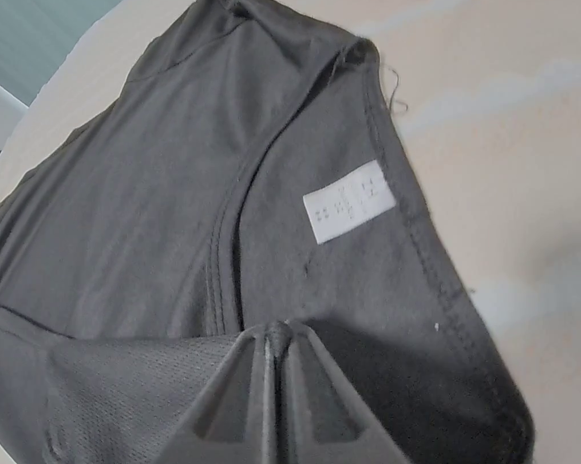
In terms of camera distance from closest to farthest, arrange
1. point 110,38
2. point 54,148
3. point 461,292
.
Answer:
point 461,292
point 54,148
point 110,38

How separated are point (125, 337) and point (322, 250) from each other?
111 millimetres

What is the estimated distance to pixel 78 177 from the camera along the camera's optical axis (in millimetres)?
237

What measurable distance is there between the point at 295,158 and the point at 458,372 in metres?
0.102

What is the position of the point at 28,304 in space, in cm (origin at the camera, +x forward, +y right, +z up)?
(20.0, -21.9, -7.2)

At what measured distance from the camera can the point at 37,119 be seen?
581 millimetres

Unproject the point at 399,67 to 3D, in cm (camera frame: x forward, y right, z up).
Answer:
(12.6, 5.5, 7.8)

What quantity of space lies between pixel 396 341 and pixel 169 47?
295mm

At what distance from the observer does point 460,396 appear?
7.5cm

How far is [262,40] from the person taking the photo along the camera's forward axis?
178 mm

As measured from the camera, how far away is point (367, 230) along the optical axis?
0.105m

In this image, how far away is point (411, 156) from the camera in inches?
4.31

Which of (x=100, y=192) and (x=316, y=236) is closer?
(x=316, y=236)

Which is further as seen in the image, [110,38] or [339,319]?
[110,38]

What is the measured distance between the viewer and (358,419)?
0.058m

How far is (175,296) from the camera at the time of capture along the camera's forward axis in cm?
13.1

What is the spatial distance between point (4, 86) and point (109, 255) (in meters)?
2.772

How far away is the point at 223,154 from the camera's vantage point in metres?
0.154

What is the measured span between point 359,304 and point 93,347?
0.147 m

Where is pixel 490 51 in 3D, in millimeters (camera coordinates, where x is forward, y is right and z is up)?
(105, 94, 78)

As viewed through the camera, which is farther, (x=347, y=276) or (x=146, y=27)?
(x=146, y=27)

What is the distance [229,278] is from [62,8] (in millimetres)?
2135

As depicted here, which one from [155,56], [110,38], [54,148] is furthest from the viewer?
[110,38]
